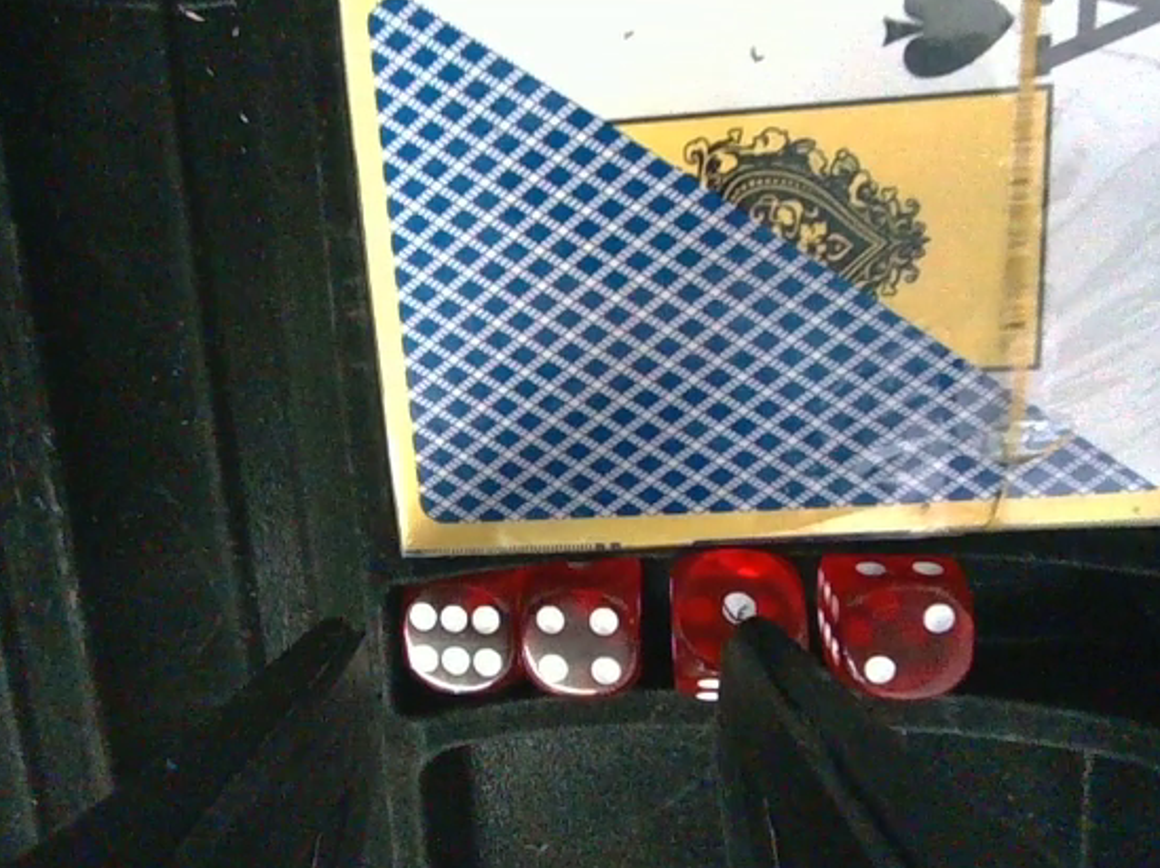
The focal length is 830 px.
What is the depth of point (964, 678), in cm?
10.8
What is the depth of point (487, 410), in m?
0.096
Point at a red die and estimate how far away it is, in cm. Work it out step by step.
Position in the image: (894, 611)
Endpoints: (895, 556), (895, 697)
Span in pixels = 697 - 556 = 141 px
Actual span ≈ 1.8 cm
Depth = focal length · actual span / span in pixels = 830 · 1.8 / 141 = 10.6 cm
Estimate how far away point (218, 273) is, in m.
0.121
